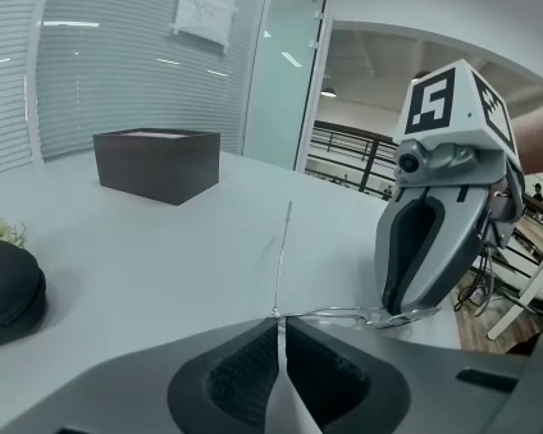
> I want to know how far the box @ column 158, row 165 is from the camera. Report lengths in centimetres. (Use n/a if it's out of view.)
26
